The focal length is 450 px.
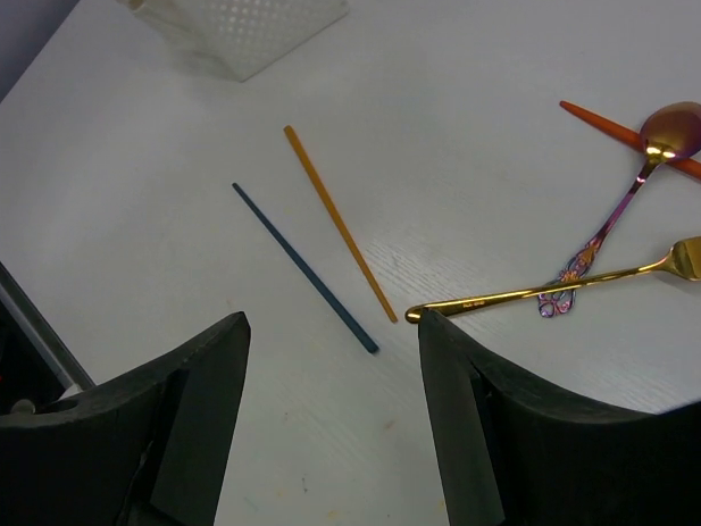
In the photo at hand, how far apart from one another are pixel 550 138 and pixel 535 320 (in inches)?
4.93

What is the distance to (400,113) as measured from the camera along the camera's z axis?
345mm

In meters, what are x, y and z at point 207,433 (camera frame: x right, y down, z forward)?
(-0.034, 0.040, 0.105)

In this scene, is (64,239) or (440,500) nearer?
(440,500)

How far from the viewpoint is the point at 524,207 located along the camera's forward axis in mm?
295

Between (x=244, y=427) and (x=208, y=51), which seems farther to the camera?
(x=208, y=51)

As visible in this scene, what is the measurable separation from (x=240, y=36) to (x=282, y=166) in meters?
0.111

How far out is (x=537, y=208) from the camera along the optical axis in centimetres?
29.2

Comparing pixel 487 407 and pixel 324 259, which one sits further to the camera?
pixel 324 259

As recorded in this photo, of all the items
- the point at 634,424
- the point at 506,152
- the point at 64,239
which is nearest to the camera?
the point at 634,424

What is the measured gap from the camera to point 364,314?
1.016ft

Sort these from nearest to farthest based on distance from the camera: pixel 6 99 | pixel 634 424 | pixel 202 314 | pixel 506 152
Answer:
pixel 634 424, pixel 506 152, pixel 202 314, pixel 6 99

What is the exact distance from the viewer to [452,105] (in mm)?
333

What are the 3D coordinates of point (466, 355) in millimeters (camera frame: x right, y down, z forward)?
(26, 21, 101)

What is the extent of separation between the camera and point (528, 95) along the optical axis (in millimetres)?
316

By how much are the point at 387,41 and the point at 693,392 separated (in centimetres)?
32.2

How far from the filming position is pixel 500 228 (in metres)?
0.296

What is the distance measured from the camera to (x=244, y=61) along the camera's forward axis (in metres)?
0.386

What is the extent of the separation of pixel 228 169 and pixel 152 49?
0.623ft

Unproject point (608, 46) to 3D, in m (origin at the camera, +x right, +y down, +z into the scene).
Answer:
(0.178, -0.150, 0.308)

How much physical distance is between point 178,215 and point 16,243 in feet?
0.642

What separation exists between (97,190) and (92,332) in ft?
0.457

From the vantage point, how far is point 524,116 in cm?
31.3
